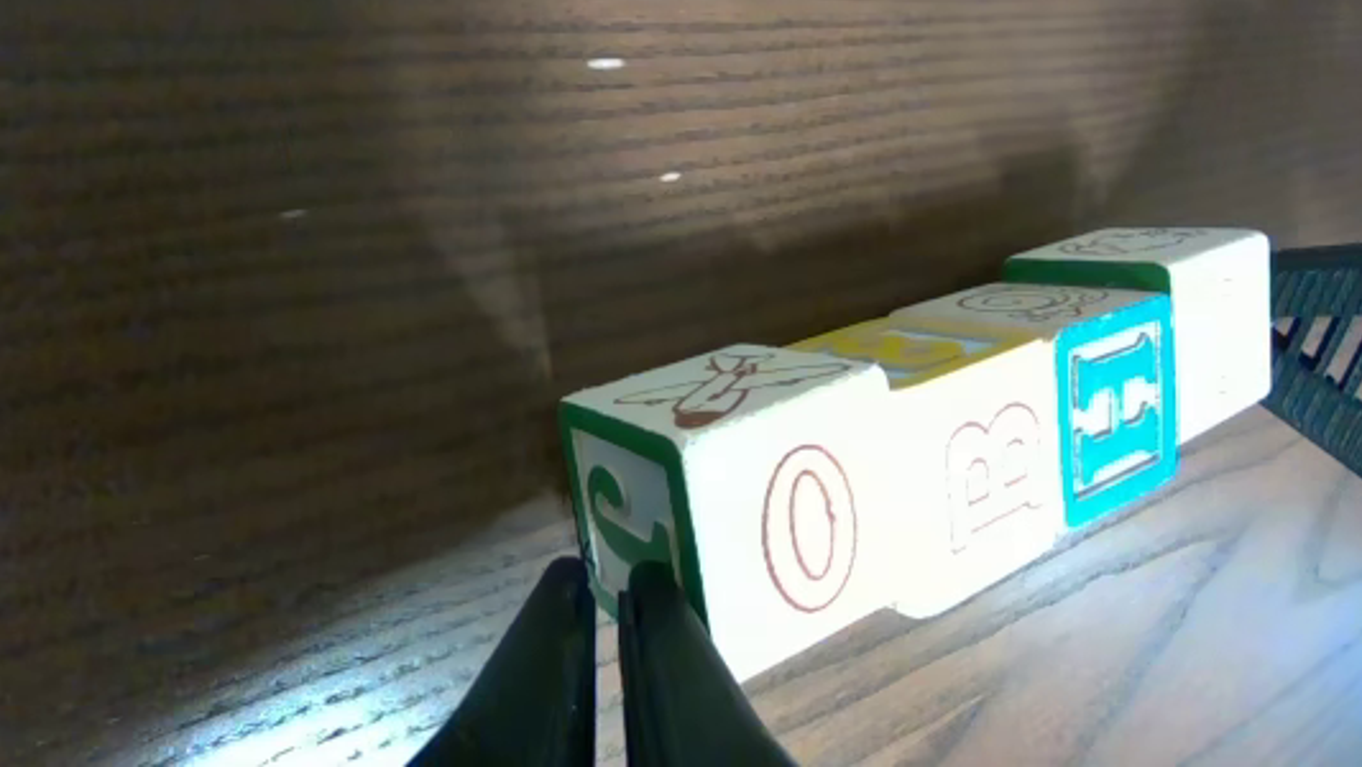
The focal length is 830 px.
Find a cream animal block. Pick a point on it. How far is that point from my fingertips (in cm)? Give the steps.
Where the fingertips would meet: pixel (600, 602), depth: about 9.5 cm
Cream animal block: pixel (732, 484), depth: about 8.6 cm
Ahead = object depth - fingertip depth = 8.6 - 9.5 = -0.9 cm
Right of the fingertips: about 1.4 cm
Down from the fingertips: about -1.5 cm
Straight-line distance = sqrt(ahead^2 + right^2 + down^2) = sqrt((-0.9)^2 + 1.4^2 + (-1.5)^2) = 2.2 cm
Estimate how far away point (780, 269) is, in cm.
12.9
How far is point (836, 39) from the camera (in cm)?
13.1
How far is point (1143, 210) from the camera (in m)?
0.183
